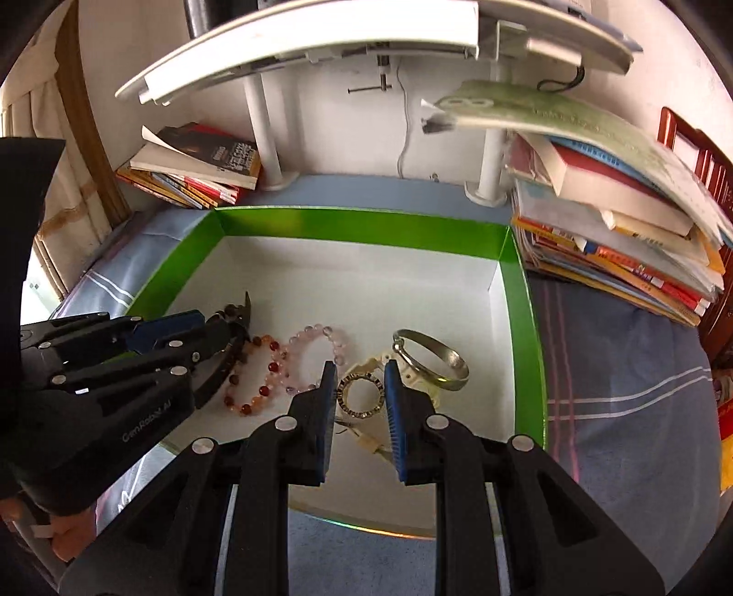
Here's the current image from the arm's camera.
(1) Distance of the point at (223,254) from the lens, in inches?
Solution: Estimated at 10.7 in.
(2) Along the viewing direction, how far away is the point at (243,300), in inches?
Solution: The point at (243,300) sits about 10.1 in away.
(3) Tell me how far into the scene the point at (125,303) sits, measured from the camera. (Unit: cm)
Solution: The camera is 26.5 cm from the point at (125,303).
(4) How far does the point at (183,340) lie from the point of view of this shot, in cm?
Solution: Close to 12.2 cm.
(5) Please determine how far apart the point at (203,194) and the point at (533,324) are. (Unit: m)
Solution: My estimate is 0.459 m.
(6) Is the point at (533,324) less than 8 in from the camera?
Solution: Yes
